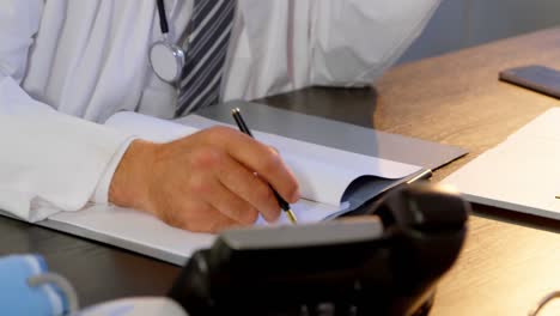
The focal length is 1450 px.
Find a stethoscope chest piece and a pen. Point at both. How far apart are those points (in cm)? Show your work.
Stethoscope chest piece: at (166, 60), depth ≈ 148.2 cm
Pen: at (275, 193), depth ≈ 117.5 cm
Difference across the image ≈ 17.0 cm
Depth difference = 148.2 - 117.5 = 30.7 cm
Total distance = √(difference across the image² + depth difference²) = √(17.0² + 30.7²) = 35.1 cm
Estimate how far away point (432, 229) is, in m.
0.887
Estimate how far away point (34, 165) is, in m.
1.262
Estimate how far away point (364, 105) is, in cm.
156.7
